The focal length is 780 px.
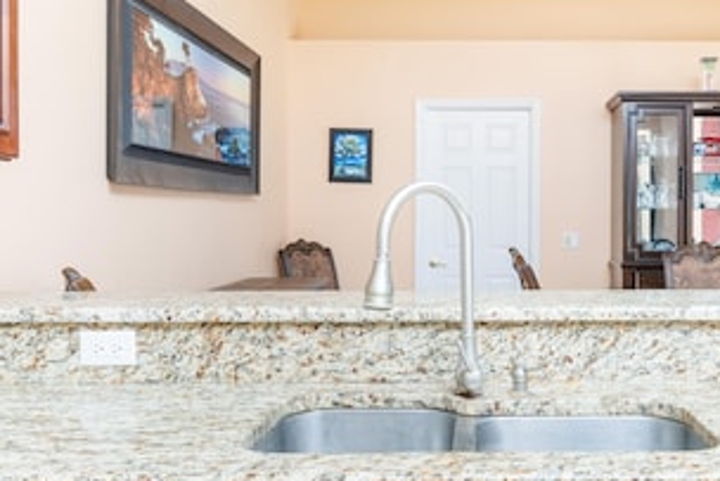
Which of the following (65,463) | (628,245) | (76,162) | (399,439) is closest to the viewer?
(65,463)

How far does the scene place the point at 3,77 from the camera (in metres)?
1.47

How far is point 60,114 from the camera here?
2365 mm

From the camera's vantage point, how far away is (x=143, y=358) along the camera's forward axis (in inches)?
65.3

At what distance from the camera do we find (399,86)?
5058mm

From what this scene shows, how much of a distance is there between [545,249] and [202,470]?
163 inches

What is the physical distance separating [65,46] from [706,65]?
3.65 meters

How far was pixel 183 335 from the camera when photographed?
1.66 meters

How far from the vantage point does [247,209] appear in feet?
14.0

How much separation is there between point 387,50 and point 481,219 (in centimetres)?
126

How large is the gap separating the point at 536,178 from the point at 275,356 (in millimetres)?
3658

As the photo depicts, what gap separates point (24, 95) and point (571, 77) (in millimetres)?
3571

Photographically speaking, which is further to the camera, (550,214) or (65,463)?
(550,214)

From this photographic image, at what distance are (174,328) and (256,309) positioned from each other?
173 mm

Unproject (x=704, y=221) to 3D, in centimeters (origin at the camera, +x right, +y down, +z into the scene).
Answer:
(209, -11, 448)

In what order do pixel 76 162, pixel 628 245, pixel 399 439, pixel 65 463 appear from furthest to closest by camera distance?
pixel 628 245, pixel 76 162, pixel 399 439, pixel 65 463

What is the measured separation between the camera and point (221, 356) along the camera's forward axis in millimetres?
1647

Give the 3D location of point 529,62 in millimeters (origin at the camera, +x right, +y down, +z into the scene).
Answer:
(1105, -1155, 4931)

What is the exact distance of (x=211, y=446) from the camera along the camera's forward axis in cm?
120

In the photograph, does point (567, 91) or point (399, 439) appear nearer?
point (399, 439)

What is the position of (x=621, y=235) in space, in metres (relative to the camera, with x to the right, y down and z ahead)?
(1.59, -0.03, 4.56)

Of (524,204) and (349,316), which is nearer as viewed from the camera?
(349,316)

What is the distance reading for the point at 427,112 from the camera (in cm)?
506
